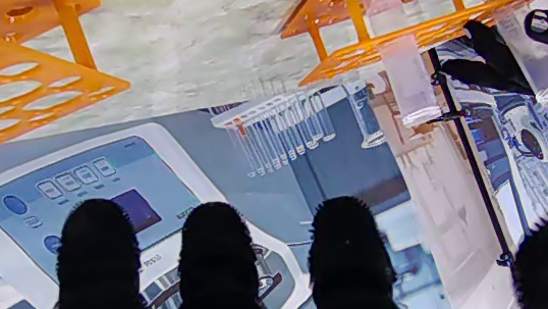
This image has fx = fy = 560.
camera proximity point x=101, y=47 vs point x=537, y=33 = Point x=101, y=47.
farther one between point x=11, y=239 and point x=173, y=150 = Point x=173, y=150.
point x=143, y=125 depth from viewpoint = 89.5 centimetres.
farther one between point x=399, y=243 and point x=205, y=129 = Point x=399, y=243.
true distance point x=173, y=150 to point x=537, y=33 = 60.4 centimetres.
3D distance between point x=101, y=47 and point x=399, y=243 = 111.5 centimetres.
Euclidean point x=11, y=239–point x=205, y=129 = 45.6 centimetres.
